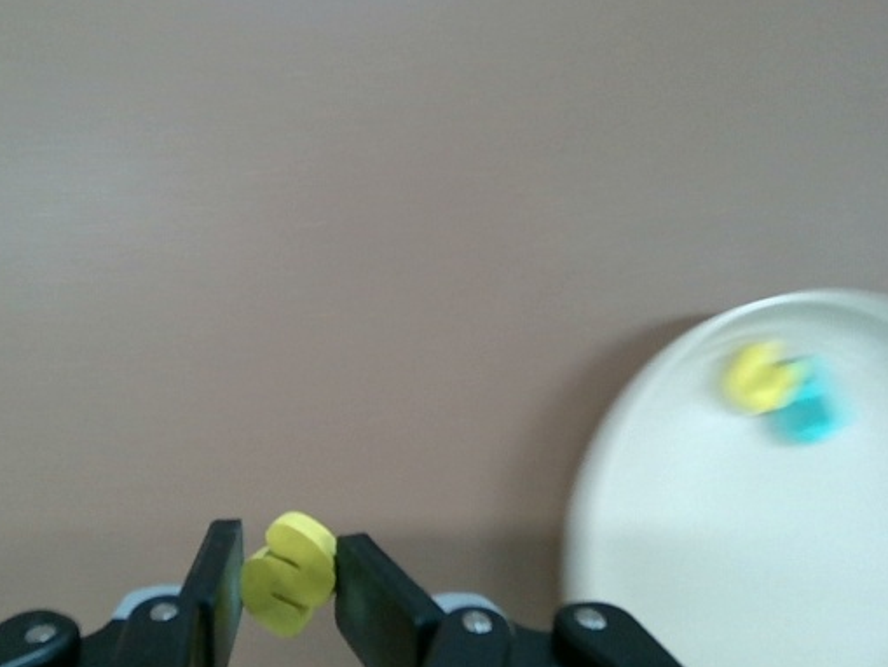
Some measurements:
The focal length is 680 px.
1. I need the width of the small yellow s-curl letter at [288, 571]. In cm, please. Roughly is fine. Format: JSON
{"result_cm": 2}
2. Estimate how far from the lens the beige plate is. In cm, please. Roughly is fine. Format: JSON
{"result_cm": 25}
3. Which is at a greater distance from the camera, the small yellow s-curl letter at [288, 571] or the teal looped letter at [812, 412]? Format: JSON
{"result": "teal looped letter"}
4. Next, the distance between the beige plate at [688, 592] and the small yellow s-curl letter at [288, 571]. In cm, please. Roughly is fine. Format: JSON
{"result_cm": 19}
